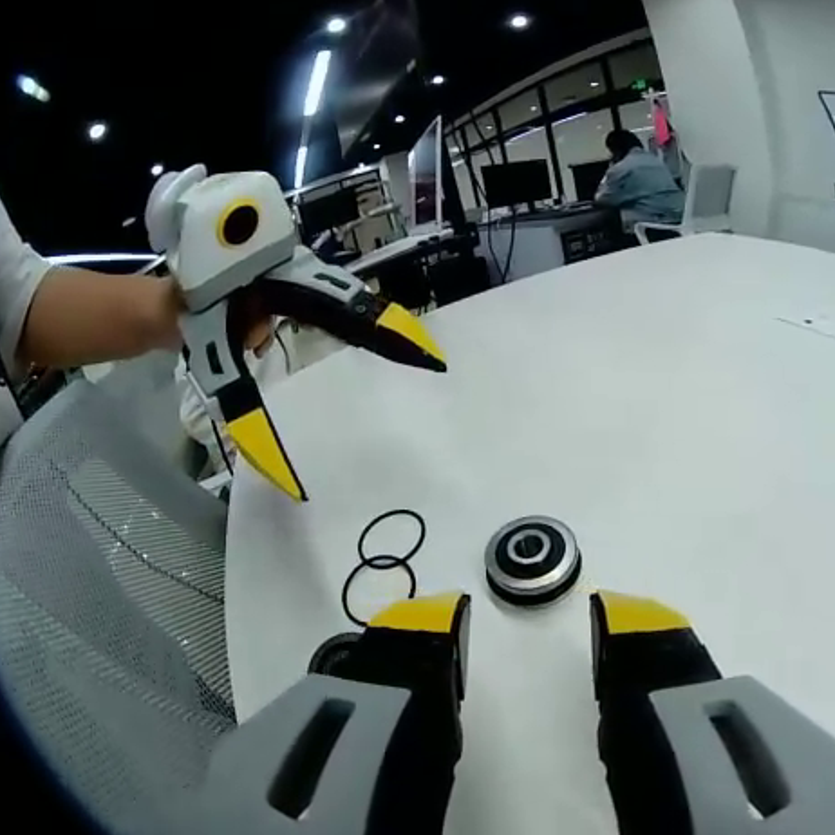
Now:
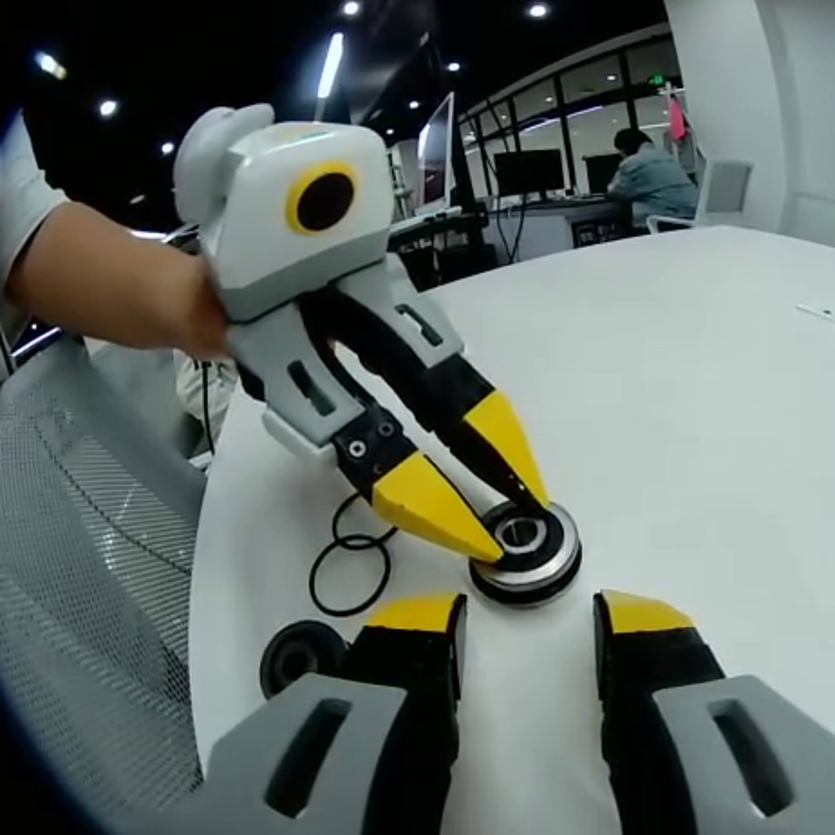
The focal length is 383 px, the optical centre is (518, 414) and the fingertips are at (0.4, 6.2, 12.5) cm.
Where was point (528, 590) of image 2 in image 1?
[534, 594]
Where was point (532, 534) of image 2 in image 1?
[538, 546]
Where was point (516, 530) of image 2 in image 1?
[524, 544]
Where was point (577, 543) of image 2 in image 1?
[577, 553]
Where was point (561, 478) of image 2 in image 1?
[559, 494]
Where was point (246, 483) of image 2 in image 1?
[271, 507]
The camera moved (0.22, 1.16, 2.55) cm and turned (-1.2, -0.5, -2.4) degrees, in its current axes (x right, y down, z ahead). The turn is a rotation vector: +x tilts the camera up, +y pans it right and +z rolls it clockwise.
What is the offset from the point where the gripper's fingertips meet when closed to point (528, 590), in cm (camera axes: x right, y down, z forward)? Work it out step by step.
Match in image 1: (534, 594)
Lens distortion: small
With the camera's turn undone = (534, 594) rotated by (1.2, 0.5, 2.4) degrees = (530, 585)
Parallax in y = 585 - 590 = -5 px, too small to triangulate
Estimated depth: about 12.3 cm
Right of the camera: about 0.3 cm
Down from the camera: about 6.1 cm
From the fingertips = (right, down, depth) - fingertips = (0.3, 6.1, 12.3) - (0.4, 6.2, 12.5) = (-0.1, -0.1, -0.2) cm
If I closed now, would that point be between the fingertips? yes
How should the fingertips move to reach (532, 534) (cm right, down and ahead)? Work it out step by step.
Match in image 1: (538, 546)
Lens distortion: small
With the camera's turn undone = (538, 546) rotated by (1.2, 0.5, 2.4) degrees = (536, 538)
Parallax in x = 536 - 532 = 4 px, too small to triangulate
Estimated depth: about 13.5 cm
Right of the camera: about 0.5 cm
Down from the camera: about 4.4 cm
From the fingertips = (right, down, depth) - fingertips = (0.5, 4.4, 13.5) - (0.4, 6.2, 12.5) = (0.1, -1.8, 1.0) cm
If I closed now, would that point be between the fingertips? no
